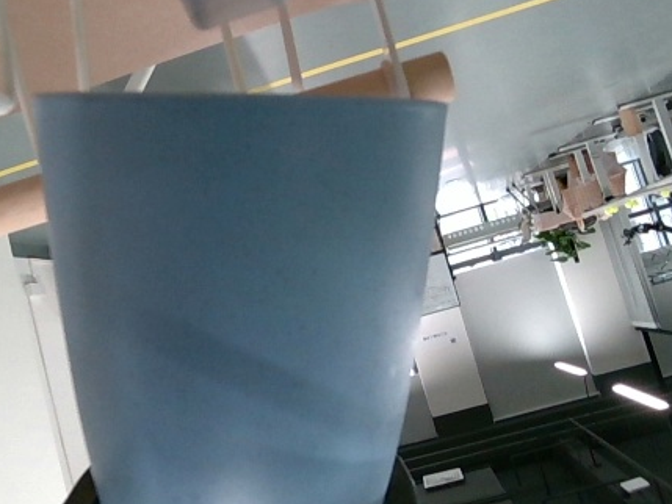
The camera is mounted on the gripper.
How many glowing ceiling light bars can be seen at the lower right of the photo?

Two

Give me the difference in range between the point at [340, 401] and the point at [274, 147], the first being farther. Answer in cm. Tell me briefly.

2.1 cm behind.

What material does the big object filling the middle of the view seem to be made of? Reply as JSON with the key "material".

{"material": "plastic"}

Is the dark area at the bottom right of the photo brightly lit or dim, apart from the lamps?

Dim

Roughly how far is the point at [187, 359] from the light-blue cup @ [238, 338] in the actual scene in cm? Tell me briefly.

It's about 0.9 cm.

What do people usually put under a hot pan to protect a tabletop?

A trivet

